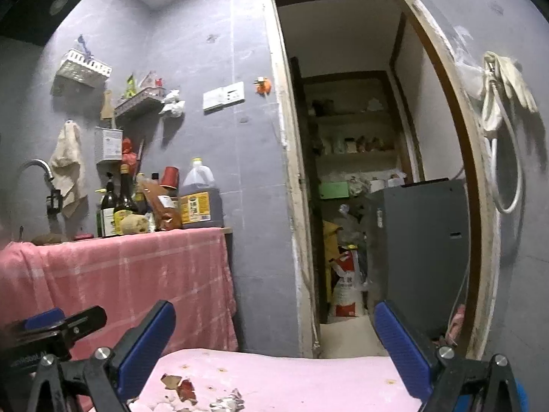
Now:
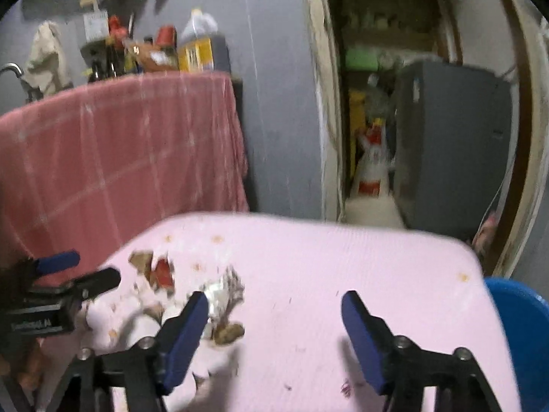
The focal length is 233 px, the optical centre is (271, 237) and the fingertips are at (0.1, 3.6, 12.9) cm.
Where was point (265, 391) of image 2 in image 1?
out of view
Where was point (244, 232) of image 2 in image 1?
[240, 365]
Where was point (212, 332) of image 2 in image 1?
out of view
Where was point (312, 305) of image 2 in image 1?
[286, 409]
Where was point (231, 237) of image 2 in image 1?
[231, 368]
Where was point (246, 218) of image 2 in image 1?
[240, 355]
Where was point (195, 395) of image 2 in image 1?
out of view
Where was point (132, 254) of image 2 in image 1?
[163, 376]
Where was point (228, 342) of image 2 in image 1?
out of view
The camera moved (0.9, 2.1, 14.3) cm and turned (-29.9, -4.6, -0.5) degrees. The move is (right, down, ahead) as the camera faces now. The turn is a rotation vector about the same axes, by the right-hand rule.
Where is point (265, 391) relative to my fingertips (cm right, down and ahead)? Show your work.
Same point in image 1: out of view, so can't triangulate
Estimated depth ≈ 11.7 cm
Right of the camera ≈ -0.4 cm
Down from the camera ≈ 9.2 cm
From the fingertips = (right, down, depth) - fingertips = (-0.4, 9.2, 11.7) - (0.1, 3.6, 12.9) = (-0.5, 5.6, -1.2) cm
Between the fingers? no
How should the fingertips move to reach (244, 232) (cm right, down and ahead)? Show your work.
Same point in image 1: (240, 365)
Lens distortion: too large to triangulate
Estimated depth ≈ 27.9 cm
Right of the camera = (x - centre x) * depth / focal length = (244 - 271) * 27.9 / 233 = -3.2 cm
Down from the camera = (y - centre y) * depth / focal length = (232 - 237) * 27.9 / 233 = -0.6 cm
From the fingertips = (right, down, depth) - fingertips = (-3.2, -0.6, 27.9) - (0.1, 3.6, 12.9) = (-3.3, -4.2, 15.0) cm
Between the fingers? no
